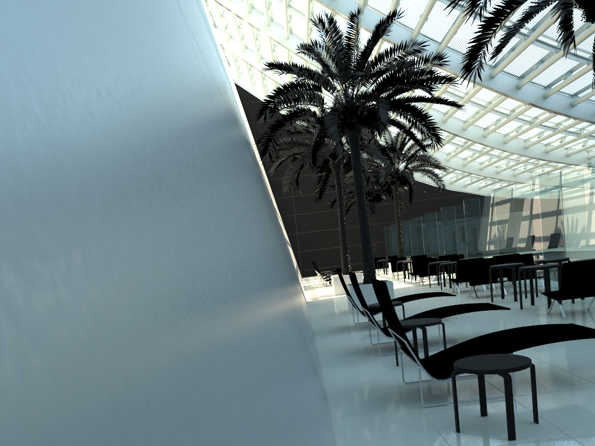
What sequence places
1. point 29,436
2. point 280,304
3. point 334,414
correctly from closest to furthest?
1. point 29,436
2. point 280,304
3. point 334,414

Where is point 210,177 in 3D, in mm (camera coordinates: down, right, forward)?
(-154, -307, 2039)

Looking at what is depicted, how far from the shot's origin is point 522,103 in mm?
21664

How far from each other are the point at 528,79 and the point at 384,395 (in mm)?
15985

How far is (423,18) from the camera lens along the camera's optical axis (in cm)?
1787

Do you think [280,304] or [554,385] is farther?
[554,385]

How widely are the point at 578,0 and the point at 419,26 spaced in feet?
35.3

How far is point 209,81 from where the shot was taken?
450 centimetres

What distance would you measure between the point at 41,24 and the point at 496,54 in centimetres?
1027

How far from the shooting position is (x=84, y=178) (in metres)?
0.66

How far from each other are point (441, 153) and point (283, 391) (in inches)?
1248

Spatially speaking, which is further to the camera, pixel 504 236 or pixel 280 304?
pixel 504 236

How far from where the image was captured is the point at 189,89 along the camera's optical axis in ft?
8.18

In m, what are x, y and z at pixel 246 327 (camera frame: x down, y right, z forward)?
(0.29, -0.14, 1.54)

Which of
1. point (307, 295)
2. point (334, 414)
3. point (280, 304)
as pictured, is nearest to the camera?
point (280, 304)

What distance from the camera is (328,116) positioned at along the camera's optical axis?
12.5 meters

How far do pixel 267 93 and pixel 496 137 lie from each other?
16986mm

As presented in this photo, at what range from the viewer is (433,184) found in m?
37.7

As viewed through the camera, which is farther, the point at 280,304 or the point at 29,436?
the point at 280,304

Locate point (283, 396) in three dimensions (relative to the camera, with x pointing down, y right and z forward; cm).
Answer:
(58, -5, 181)

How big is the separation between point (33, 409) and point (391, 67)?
498 inches

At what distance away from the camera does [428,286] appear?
59.0 feet

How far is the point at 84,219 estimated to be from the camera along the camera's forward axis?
0.60 meters
